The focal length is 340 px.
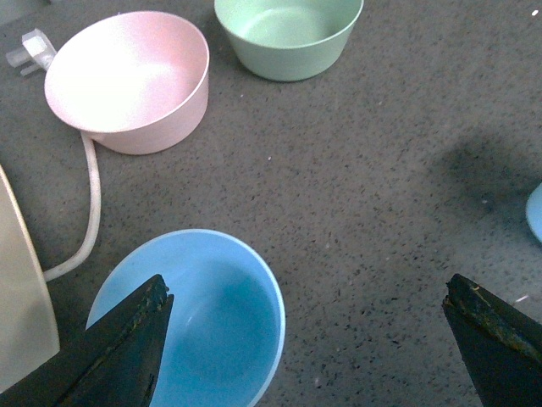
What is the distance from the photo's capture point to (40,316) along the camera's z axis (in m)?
0.192

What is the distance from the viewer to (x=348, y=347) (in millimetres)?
199

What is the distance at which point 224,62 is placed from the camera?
0.298 meters

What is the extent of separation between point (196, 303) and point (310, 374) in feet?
0.260

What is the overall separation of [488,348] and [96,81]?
0.986 ft

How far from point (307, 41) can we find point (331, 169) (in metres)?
0.133

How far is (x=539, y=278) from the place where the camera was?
8.20 inches

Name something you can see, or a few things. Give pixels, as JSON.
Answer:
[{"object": "white cable", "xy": [94, 194]}]

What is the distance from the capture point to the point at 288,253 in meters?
0.224

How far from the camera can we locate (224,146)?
0.261m

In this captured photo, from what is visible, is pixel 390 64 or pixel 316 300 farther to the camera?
pixel 390 64

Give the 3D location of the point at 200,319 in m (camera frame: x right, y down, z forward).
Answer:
(-0.043, 0.068, 0.208)

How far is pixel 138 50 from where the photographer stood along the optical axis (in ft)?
0.924

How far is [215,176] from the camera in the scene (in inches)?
9.86

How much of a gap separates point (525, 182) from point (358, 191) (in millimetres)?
117

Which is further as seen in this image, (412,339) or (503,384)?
(412,339)

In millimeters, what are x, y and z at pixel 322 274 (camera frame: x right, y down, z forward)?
(33, 42, 217)

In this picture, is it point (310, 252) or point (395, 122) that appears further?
point (395, 122)
